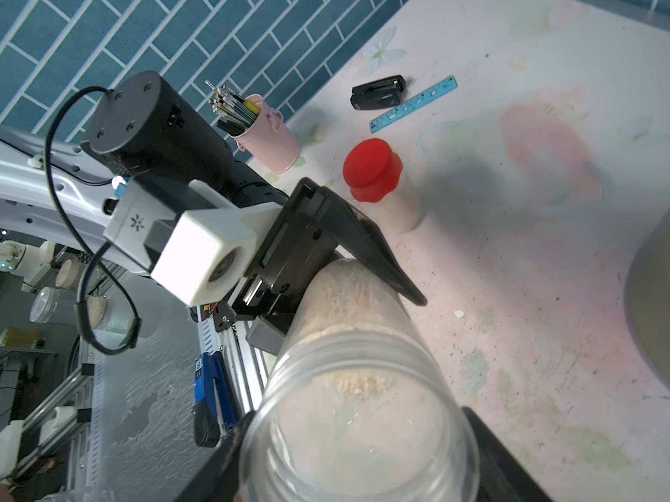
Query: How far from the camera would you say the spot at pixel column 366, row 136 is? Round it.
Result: 54 cm
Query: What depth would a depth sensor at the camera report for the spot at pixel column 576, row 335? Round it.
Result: 28 cm
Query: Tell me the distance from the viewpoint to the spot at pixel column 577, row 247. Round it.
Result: 31 cm
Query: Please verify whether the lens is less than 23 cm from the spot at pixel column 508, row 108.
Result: no
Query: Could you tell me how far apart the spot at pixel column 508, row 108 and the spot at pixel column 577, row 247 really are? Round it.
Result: 22 cm
